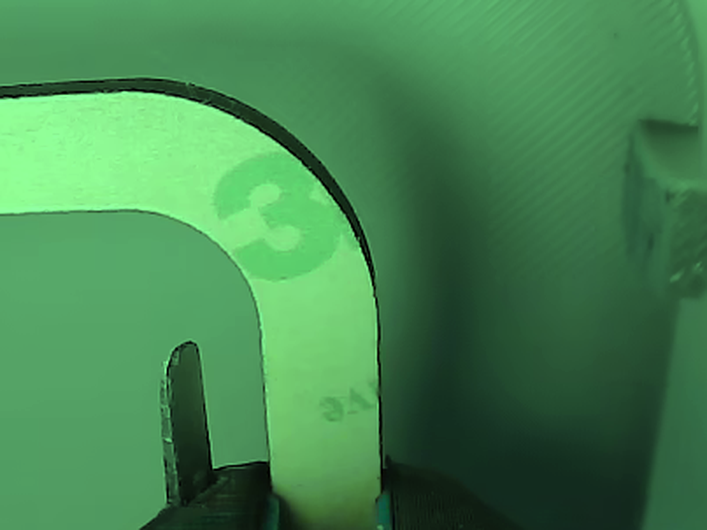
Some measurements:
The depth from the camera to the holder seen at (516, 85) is 13.4 centimetres.
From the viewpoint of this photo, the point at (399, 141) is 13.9 centimetres away.
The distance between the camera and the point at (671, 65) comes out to 13.0 centimetres.
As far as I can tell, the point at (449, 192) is 14.1 centimetres from the camera.
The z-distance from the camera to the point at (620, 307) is 14.3 centimetres.
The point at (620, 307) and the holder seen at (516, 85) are 3.0 centimetres apart.
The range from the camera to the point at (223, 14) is 13.5 centimetres.
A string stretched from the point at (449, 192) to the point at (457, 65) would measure 1.5 centimetres.
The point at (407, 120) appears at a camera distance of 13.8 centimetres.
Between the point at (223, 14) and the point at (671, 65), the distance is 5.1 centimetres.
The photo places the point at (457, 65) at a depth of 13.4 centimetres.
